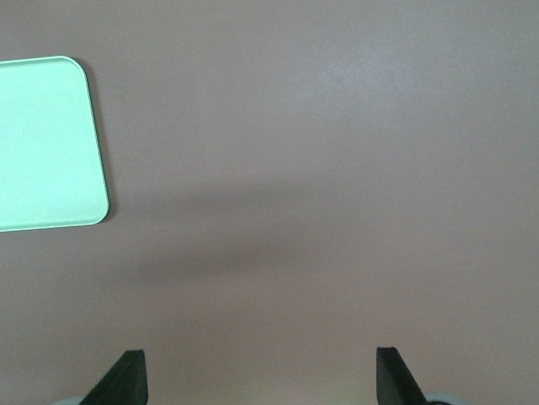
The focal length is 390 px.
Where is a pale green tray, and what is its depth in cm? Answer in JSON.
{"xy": [32, 169], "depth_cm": 63.8}
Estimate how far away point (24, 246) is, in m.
0.672
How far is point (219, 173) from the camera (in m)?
0.632
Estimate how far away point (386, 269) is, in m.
0.656
